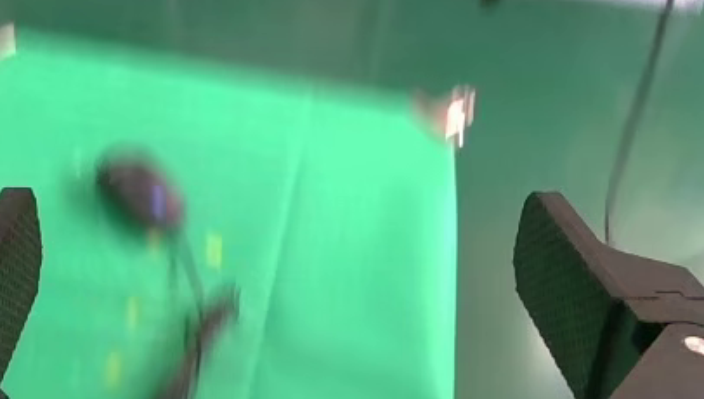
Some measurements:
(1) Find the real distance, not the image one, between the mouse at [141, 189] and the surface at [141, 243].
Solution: Approximately 0.051 metres
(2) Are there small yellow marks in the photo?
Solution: Yes, several
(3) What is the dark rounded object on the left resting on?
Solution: A bright green sheet
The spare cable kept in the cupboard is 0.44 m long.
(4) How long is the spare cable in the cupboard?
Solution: The spare cable is 0.44 m long.
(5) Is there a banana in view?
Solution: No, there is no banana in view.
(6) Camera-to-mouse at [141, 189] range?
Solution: Approximately 0.691 metres
